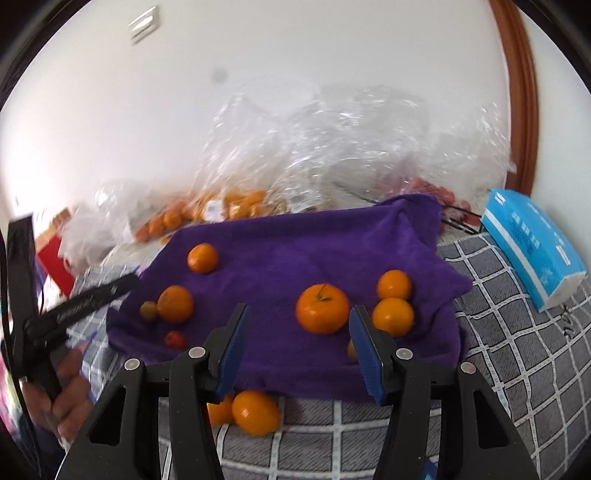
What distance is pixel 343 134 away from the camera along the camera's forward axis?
25.4 centimetres

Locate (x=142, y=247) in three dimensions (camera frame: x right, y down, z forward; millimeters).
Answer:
(-322, -9, 385)

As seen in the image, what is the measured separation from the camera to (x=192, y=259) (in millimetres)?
268

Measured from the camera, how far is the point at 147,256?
352mm

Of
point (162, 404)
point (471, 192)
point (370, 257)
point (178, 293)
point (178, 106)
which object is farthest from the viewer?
point (178, 106)

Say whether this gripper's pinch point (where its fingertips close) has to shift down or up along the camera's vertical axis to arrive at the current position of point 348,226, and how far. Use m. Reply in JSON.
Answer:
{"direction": "up", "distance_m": 0.068}

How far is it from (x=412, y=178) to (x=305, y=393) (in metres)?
0.281

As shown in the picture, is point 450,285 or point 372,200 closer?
point 450,285

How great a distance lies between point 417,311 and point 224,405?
16.9 cm

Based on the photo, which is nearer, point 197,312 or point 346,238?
point 197,312

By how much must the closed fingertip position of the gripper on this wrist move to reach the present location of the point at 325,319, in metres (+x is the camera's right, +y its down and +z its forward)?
(0.018, 0.015, 0.039)

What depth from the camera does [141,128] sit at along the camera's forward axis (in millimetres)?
388

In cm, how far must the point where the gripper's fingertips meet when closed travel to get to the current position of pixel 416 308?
11.0

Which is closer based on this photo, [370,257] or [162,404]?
[162,404]

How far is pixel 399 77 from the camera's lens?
0.954 feet

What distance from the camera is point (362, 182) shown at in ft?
0.966

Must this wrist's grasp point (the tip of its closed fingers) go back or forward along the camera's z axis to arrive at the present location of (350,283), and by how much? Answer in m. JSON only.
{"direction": "forward", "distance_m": 0.095}

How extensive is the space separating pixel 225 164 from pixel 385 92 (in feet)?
1.042

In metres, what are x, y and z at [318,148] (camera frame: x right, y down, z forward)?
(0.025, -0.140, 0.289)

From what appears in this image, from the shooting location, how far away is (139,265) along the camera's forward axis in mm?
331

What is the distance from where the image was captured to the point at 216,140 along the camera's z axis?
1.107ft

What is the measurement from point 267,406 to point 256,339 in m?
0.072

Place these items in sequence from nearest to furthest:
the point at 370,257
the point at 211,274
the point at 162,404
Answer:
the point at 162,404
the point at 370,257
the point at 211,274

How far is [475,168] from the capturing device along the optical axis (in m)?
0.284

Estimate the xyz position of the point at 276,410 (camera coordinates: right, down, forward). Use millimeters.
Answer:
(-16, 108, 127)

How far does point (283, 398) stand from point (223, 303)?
0.123m

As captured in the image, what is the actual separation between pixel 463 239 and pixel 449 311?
5.64 inches
